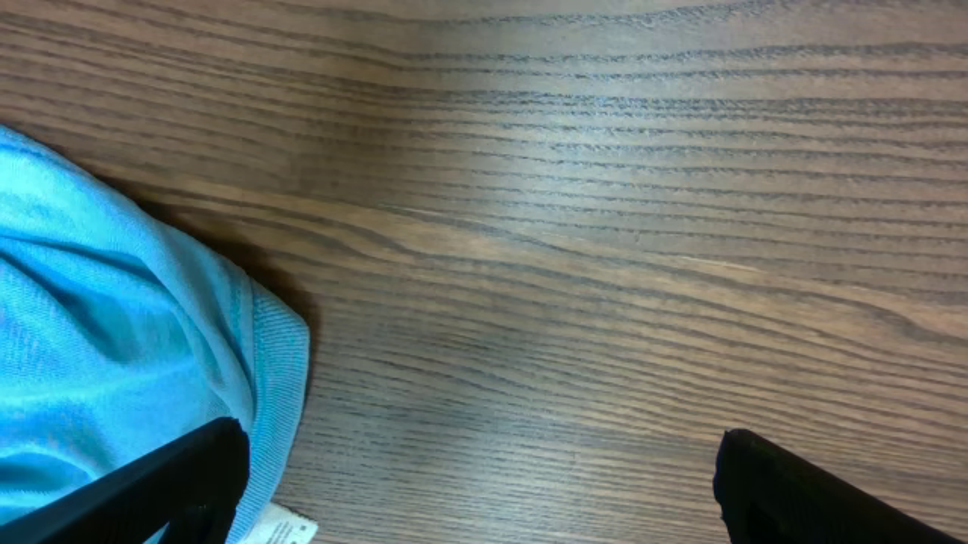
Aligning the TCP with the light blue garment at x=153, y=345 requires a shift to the left.
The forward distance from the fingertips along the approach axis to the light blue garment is 7.1 cm.
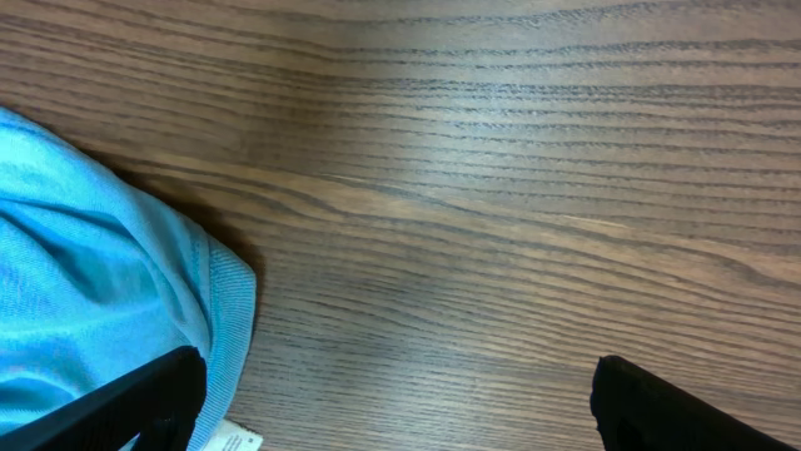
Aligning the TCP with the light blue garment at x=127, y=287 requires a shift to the left.
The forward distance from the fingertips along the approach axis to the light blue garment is 7.0 cm.
